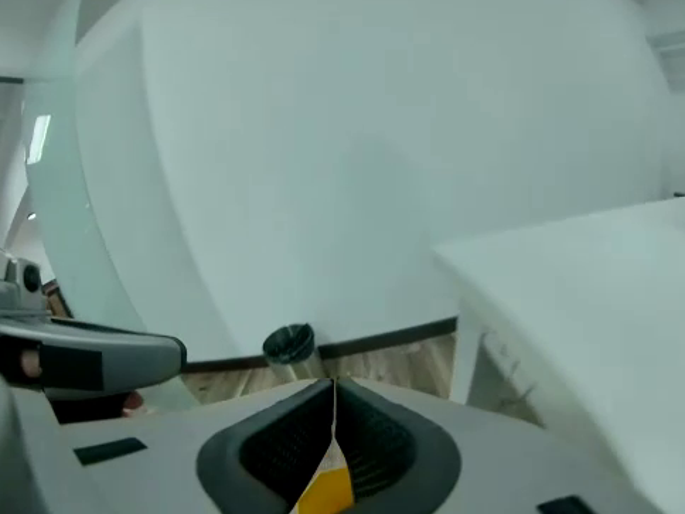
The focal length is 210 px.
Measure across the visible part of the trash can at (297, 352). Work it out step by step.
Actual size ≈ 21.0 cm
Edges: (267, 361), (315, 348)
Size in pixels = √((315 - 267)² + (361 - 348)²) = 50 px
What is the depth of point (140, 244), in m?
0.934
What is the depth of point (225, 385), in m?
1.084
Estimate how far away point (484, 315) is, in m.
0.150
